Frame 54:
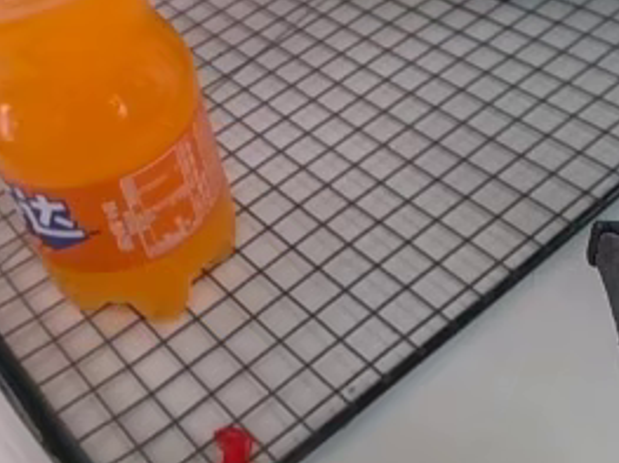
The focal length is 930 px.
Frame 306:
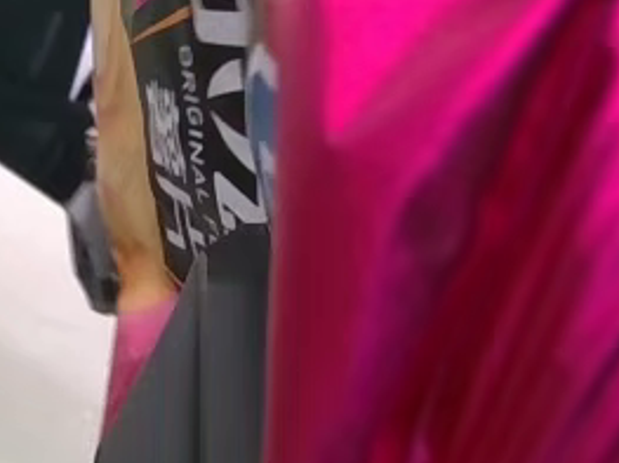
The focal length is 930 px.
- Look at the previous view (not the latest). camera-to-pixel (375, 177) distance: 31.2 centimeters
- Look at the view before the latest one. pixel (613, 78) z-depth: 32.5 centimeters
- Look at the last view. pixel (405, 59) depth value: 6.3 centimeters
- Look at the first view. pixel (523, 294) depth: 27.1 centimeters
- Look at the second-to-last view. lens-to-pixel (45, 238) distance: 25.5 centimeters
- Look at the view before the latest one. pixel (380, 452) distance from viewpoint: 24.5 centimeters
